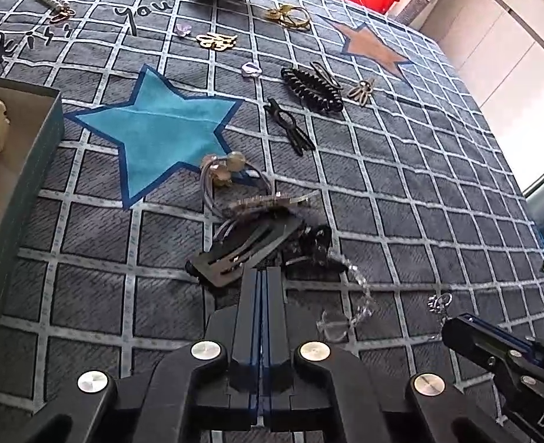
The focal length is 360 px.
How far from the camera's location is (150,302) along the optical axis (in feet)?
0.580

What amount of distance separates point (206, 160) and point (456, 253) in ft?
0.718

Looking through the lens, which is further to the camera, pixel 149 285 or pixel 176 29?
pixel 176 29

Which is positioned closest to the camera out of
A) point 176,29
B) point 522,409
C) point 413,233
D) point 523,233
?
point 522,409

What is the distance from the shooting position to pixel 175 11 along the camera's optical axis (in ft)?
1.067

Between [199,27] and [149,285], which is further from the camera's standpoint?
[199,27]

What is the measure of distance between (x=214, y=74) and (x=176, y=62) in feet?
0.113

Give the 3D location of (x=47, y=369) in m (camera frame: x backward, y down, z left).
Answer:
(-0.138, 0.073, 0.105)

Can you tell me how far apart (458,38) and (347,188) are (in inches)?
75.32

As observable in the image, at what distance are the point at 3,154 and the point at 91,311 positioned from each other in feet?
0.368

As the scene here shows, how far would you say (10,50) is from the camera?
218 mm

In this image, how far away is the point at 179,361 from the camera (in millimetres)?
72

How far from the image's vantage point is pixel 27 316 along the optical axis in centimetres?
14.6

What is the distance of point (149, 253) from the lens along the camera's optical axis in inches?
7.52

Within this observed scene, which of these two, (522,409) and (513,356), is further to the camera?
(513,356)

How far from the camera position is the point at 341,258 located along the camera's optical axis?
0.235 metres

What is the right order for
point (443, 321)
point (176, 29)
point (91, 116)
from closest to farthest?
1. point (91, 116)
2. point (443, 321)
3. point (176, 29)

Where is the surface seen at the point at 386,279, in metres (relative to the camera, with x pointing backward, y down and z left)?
(-0.241, 0.041, -0.079)

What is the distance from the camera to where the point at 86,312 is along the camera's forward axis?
16.1 cm

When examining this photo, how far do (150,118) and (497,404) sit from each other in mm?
340

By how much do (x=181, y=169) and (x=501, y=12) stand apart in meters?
1.884

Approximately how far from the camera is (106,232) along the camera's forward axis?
0.185m

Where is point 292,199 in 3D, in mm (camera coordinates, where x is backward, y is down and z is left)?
(-229, -14, -13)
